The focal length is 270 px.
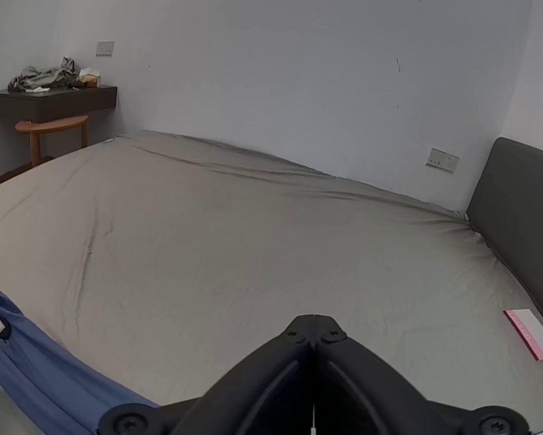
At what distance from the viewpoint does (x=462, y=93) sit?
100.9 cm

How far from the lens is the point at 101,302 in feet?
1.460

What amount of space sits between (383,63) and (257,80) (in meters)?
0.644

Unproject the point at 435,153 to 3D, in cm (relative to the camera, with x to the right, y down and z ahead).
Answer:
(85.2, -33.5, 118.4)

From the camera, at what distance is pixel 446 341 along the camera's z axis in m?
0.477

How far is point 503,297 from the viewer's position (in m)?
0.622

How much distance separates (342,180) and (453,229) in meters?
0.609

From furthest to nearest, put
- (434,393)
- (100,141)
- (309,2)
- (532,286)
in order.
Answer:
(100,141), (309,2), (532,286), (434,393)

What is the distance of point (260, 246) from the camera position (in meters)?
0.712

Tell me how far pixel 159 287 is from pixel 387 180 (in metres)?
1.209

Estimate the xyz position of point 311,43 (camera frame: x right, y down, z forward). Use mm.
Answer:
(165, -848, 1104)

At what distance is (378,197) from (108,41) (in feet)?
6.369

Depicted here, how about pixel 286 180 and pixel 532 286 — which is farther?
pixel 286 180

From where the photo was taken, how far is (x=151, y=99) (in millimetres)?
1421

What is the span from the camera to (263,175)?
1.159m

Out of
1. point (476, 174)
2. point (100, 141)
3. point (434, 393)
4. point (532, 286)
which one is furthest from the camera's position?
point (100, 141)

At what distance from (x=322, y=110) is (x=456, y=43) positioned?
799 mm

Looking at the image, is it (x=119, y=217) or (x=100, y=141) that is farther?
(x=100, y=141)

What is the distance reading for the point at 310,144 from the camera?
52.30 inches

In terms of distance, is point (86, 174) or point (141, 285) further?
point (86, 174)

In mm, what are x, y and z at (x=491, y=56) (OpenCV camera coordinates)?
(1107, -844, 869)

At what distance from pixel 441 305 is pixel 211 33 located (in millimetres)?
1567

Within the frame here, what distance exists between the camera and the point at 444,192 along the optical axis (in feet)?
4.119
